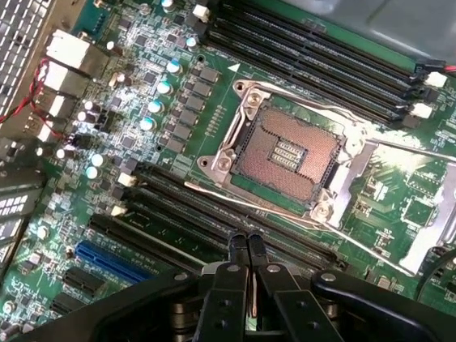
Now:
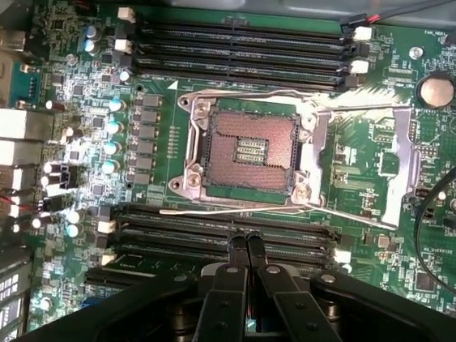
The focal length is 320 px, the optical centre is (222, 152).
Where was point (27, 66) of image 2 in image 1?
[100, 1]
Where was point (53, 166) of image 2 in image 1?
[93, 105]
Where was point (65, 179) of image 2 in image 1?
[101, 121]
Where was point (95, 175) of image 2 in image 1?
[129, 127]
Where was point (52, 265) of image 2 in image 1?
[60, 198]
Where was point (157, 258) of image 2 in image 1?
[164, 226]
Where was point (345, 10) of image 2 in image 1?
[426, 51]
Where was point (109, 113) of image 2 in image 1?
[164, 72]
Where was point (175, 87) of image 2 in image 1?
[235, 70]
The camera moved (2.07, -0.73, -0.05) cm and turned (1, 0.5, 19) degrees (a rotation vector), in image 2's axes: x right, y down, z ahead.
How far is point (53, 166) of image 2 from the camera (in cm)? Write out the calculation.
Same point in image 1: (93, 105)
Lens distortion: small
Corrected for the turn = (93, 105) rotated by (-1, -0.5, -19) degrees = (83, 156)
Shift in x = 83 - 53 = 30 px
Pixels from centre = 83 - 222 = -139 px
Depth = (focal length × move right - pixels from centre × move ahead) / shift = (320 × 2.07 - (-139) × (-0.05)) / 30 = (662.4 - 6.95) / 30 = 655.45 / 30 = 21.8 cm
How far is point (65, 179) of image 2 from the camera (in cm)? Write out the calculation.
Same point in image 1: (101, 121)
Lens distortion: small
Corrected for the turn = (101, 121) rotated by (-1, -0.5, -19) degrees = (95, 168)
Shift in x = 95 - 65 = 30 px
Pixels from centre = 95 - 222 = -127 px
Depth = (focal length × move right - pixels from centre × move ahead) / shift = (320 × 2.07 - (-127) × (-0.05)) / 30 = (662.4 - 6.35) / 30 = 656.05 / 30 = 21.9 cm
